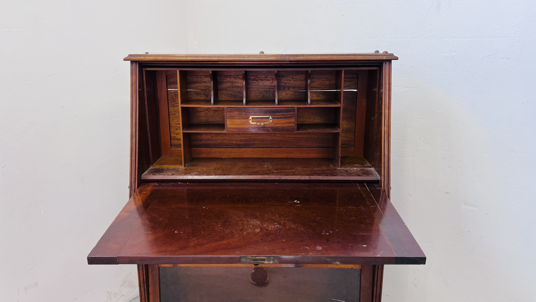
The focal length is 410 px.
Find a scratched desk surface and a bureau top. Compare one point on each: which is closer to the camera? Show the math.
Scratched desk surface: pixel (257, 225), depth ≈ 92.1 cm
Bureau top: pixel (260, 58), depth ≈ 108.8 cm
Comparison: 92.1 < 108.8
Answer: scratched desk surface
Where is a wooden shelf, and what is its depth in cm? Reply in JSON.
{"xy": [260, 170], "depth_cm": 119.0}
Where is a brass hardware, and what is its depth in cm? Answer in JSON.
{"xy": [259, 259], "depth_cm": 82.6}
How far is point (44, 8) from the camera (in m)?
1.242
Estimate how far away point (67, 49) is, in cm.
132.2
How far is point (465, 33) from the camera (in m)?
1.300
